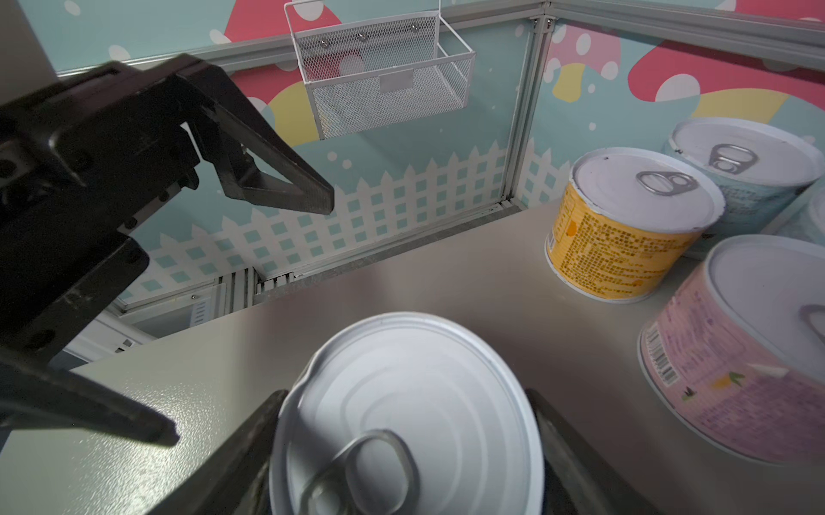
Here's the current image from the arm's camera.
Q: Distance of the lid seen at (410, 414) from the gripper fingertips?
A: 1.3 cm.
